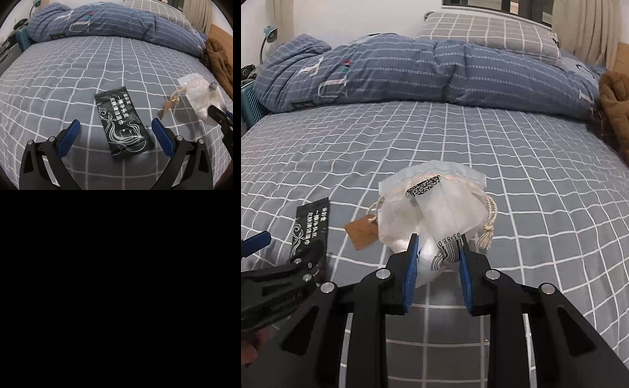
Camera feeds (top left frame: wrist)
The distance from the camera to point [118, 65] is 9.5 in.
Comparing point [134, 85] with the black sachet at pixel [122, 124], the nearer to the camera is the black sachet at pixel [122, 124].
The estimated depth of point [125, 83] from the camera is 7.5 in.
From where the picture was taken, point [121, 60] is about 10.5 in away.
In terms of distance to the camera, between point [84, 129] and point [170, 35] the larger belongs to point [170, 35].
